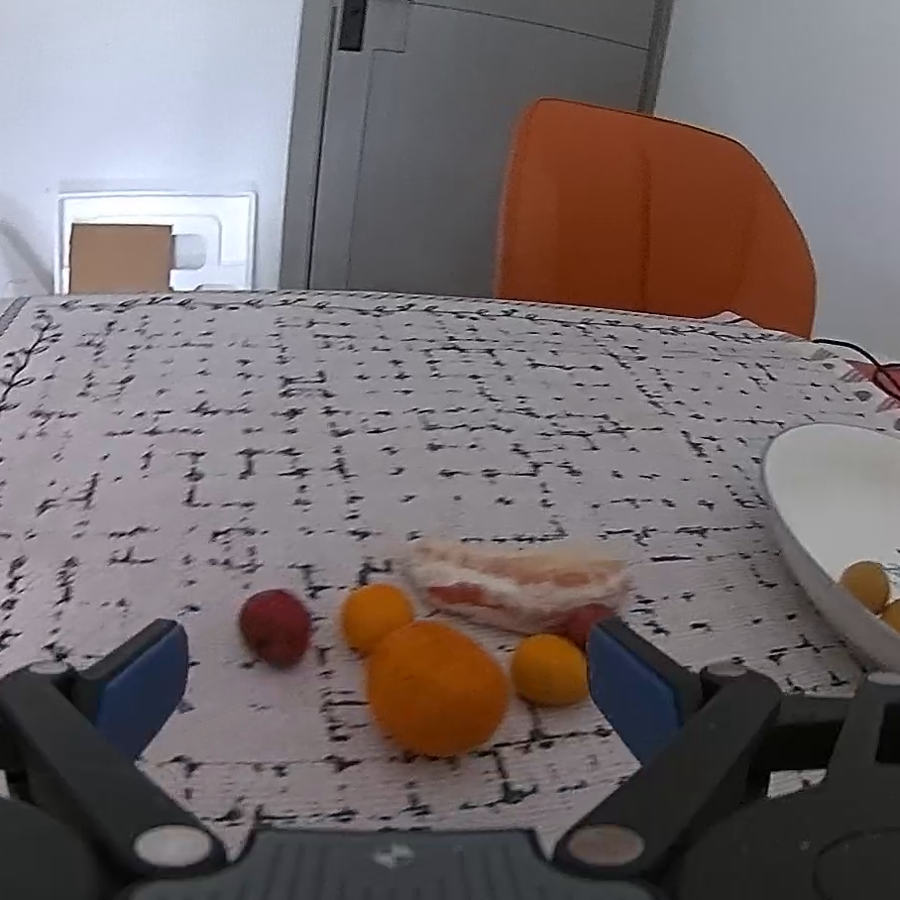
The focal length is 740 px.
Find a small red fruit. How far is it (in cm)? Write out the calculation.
Position in the image: (275, 623)
Edge pixels: (248, 598), (304, 654)
Apparent size = sqrt((304 - 248)^2 + (654 - 598)^2) = 79 px
Real size ≈ 2.5 cm
Depth = focal length * real size / apparent size = 740 * 2.5 / 79 = 23.4 cm
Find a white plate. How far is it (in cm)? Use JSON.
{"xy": [846, 494], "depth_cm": 33.8}
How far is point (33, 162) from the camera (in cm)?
145.0
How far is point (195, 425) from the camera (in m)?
0.34
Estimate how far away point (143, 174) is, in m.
1.53
